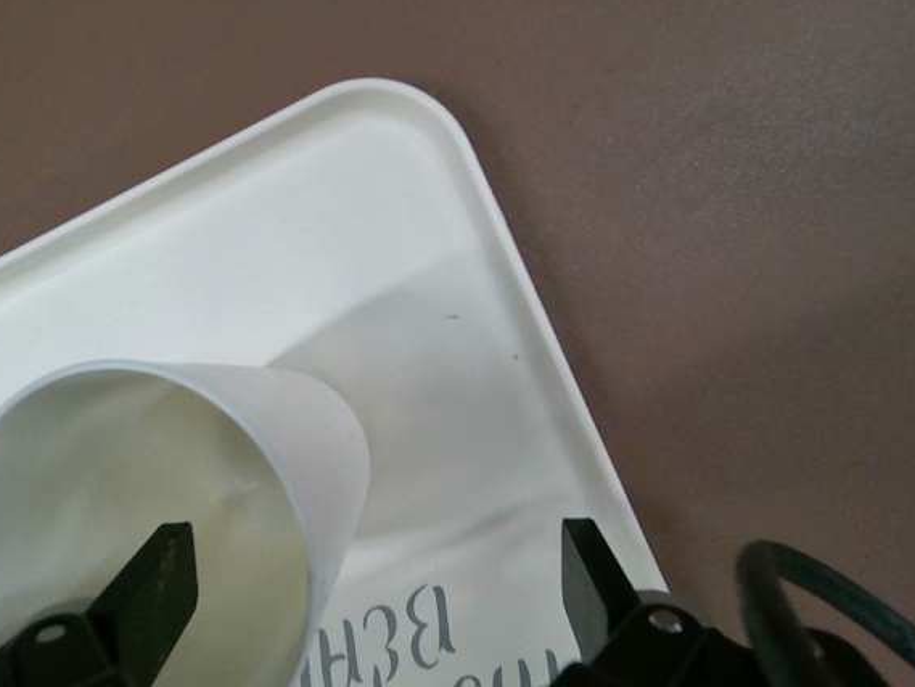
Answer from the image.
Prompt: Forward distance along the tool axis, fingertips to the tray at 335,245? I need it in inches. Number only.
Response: 1.5

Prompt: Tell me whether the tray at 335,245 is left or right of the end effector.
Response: left

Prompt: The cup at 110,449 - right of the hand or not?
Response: no

